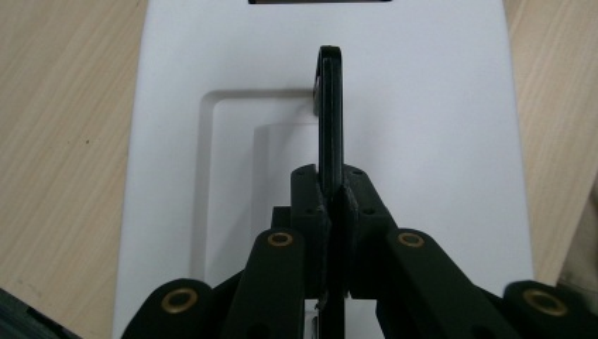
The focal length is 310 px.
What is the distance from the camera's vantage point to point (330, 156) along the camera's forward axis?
0.292 ft

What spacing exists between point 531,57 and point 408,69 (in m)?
0.141

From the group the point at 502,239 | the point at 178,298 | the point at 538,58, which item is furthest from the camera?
the point at 538,58

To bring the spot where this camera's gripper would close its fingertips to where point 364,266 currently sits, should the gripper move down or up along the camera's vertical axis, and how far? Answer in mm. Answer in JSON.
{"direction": "down", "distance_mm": 17}

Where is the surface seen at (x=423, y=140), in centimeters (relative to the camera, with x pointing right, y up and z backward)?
(5.0, 1.2, -12.3)

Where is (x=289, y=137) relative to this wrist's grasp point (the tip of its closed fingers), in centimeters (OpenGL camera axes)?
(-1.4, 2.1, -2.0)

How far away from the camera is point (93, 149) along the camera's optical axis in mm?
218

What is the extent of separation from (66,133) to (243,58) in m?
0.172

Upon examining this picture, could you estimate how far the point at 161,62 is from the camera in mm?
135

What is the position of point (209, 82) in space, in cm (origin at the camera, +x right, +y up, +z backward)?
(-3.9, 3.8, -13.2)

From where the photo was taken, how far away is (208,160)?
0.133 metres

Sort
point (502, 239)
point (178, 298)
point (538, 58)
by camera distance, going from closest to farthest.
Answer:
point (178, 298) → point (502, 239) → point (538, 58)

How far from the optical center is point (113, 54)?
0.753ft

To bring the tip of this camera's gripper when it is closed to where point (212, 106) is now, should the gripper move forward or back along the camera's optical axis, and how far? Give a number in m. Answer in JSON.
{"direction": "forward", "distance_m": 0.022}

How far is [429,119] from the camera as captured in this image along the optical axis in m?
0.125

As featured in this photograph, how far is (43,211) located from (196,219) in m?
0.166

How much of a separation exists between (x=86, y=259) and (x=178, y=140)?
142 mm

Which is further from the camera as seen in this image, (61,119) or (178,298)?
(61,119)

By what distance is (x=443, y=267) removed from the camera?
2.39 inches

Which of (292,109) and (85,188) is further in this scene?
(85,188)

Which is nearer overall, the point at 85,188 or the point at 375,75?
the point at 375,75

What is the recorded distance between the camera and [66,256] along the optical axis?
20.8cm

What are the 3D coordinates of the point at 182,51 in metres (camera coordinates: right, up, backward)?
(-0.052, 0.052, -0.135)

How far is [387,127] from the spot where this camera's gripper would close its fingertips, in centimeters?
3.9

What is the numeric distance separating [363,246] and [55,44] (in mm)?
283

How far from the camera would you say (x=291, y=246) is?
68 millimetres

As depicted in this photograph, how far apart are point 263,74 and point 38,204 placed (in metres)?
0.199
